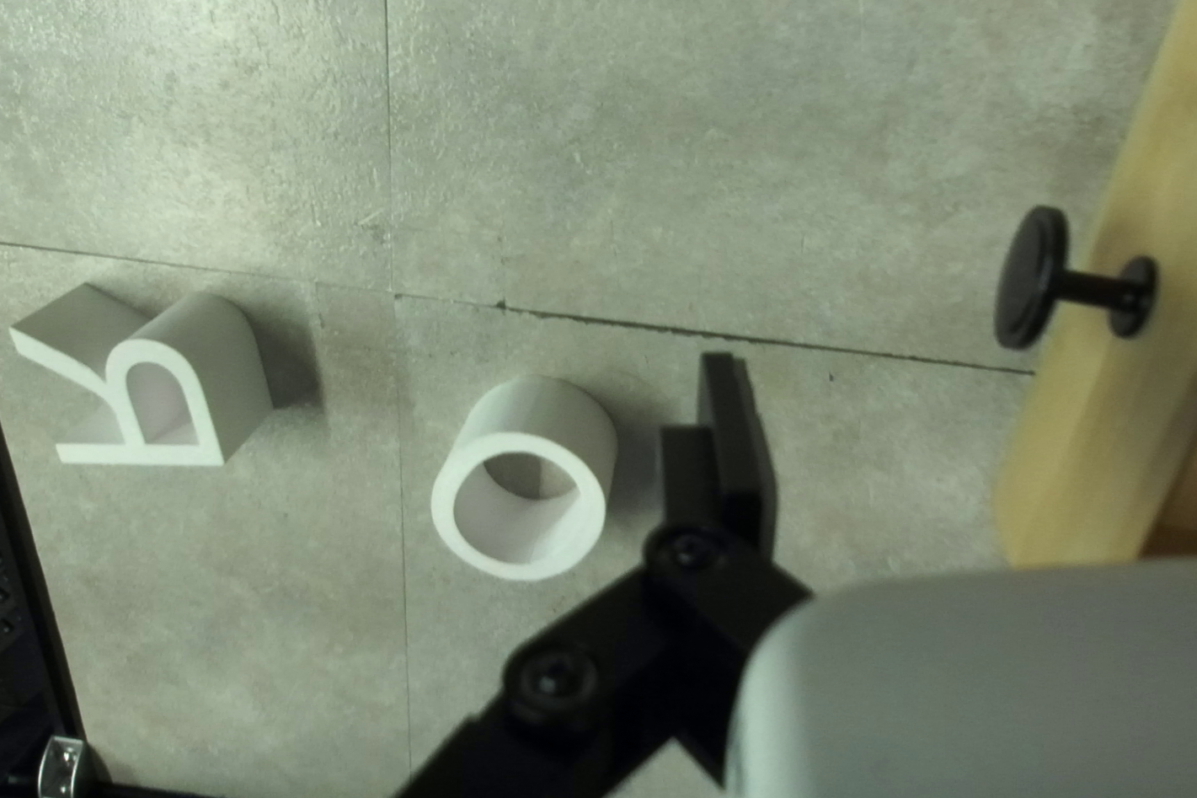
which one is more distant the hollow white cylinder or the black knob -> hollow white cylinder
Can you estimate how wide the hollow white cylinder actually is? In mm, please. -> 58
